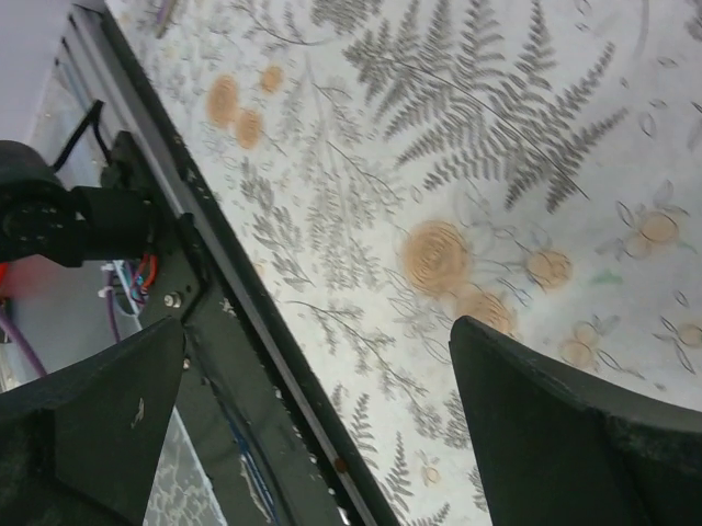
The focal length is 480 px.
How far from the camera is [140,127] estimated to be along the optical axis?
1.430 ft

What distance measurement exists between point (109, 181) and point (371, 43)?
31.2 centimetres

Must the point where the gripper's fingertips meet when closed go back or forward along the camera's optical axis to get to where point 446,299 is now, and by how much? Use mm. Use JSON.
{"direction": "forward", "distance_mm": 101}

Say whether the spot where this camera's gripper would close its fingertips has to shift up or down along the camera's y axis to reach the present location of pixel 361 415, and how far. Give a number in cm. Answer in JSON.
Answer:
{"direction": "down", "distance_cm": 7.2}

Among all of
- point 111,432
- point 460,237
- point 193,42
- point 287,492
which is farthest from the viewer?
point 193,42

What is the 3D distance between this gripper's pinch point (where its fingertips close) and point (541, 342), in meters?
0.123

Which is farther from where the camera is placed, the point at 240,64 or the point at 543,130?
the point at 240,64

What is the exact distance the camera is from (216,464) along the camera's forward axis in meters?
0.368

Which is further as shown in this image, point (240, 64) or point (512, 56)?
point (240, 64)

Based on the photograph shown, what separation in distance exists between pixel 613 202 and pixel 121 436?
0.653 feet

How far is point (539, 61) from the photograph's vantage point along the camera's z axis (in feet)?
0.720

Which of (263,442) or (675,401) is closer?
(675,401)

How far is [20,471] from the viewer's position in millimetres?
65

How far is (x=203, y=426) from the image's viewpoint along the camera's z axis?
378 millimetres

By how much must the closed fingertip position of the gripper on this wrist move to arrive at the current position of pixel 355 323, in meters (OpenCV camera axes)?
(0.013, 0.017, 0.137)

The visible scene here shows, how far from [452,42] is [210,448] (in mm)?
335

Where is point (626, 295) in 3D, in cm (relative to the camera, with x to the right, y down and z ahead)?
(11.2, 1.3, 20.0)

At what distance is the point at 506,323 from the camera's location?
231 millimetres

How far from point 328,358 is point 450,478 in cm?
9.8

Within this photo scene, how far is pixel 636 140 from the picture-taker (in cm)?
19.7

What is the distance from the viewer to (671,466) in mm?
58

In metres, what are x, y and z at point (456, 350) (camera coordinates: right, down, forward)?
(0.032, 0.026, 0.146)

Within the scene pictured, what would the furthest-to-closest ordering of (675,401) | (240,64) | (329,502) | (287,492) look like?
1. (240,64)
2. (287,492)
3. (329,502)
4. (675,401)

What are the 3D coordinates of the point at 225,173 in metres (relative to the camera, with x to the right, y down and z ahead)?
(-0.097, -0.068, 0.359)

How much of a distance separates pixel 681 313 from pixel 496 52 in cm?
14.0

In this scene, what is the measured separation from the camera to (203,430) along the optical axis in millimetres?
378
